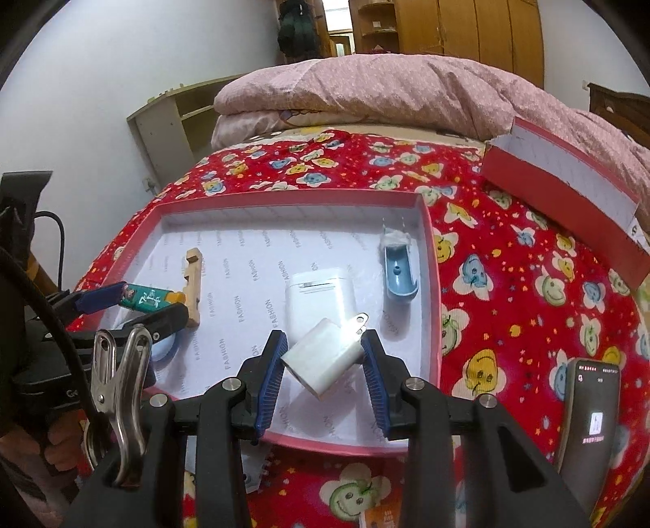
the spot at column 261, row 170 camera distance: 35.2 centimeters
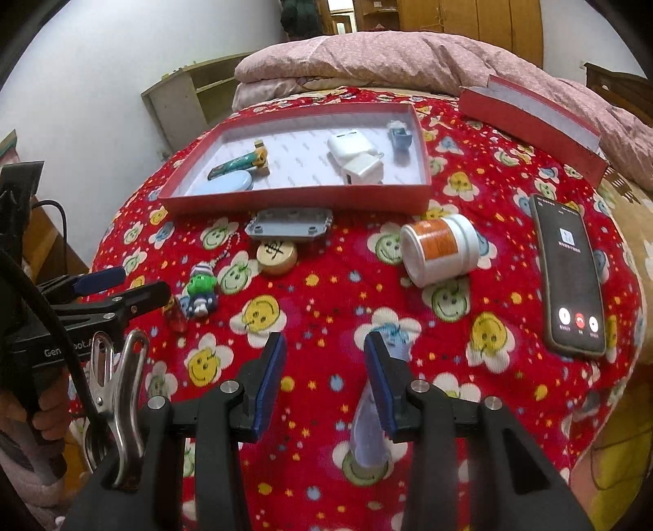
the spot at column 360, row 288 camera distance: 17.1 centimeters
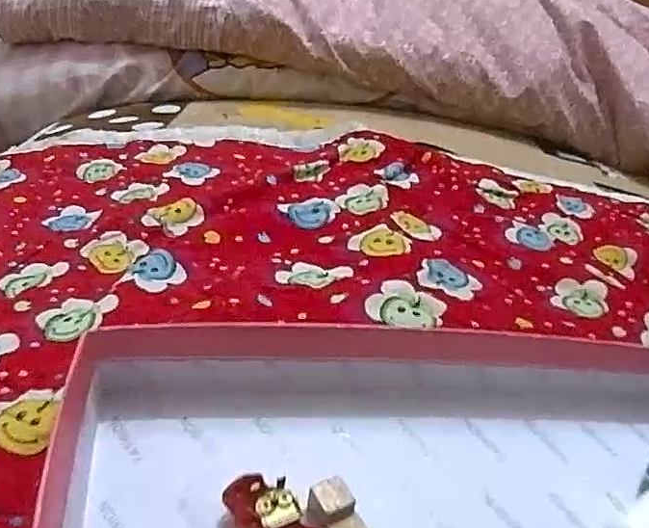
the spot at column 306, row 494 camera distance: 18.5 centimeters
